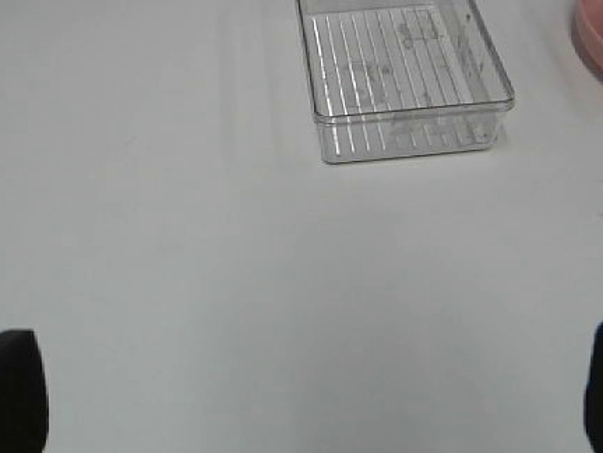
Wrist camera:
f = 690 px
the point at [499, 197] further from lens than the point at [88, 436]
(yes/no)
Yes

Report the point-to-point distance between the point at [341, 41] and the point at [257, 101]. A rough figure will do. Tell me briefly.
Straight line: 10 centimeters.

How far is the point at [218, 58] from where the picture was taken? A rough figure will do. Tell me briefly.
It's 55 centimeters away.

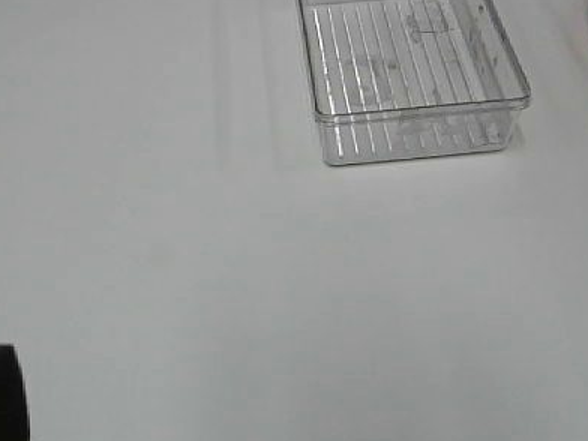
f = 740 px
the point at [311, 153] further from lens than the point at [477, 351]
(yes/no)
Yes

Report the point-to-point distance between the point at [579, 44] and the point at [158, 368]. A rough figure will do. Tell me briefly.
Straight line: 38 centimeters.

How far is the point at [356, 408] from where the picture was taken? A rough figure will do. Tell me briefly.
It's 37 centimeters away.

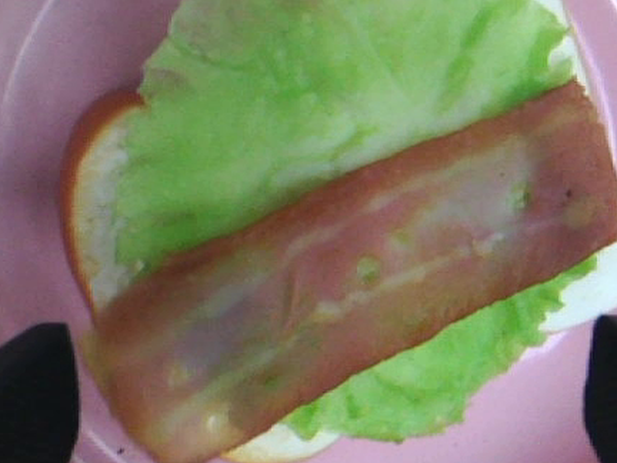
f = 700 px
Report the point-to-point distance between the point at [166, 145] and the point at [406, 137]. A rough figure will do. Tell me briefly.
Straight line: 5 centimeters.

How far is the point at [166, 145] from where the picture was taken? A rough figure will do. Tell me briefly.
It's 14 centimeters away.

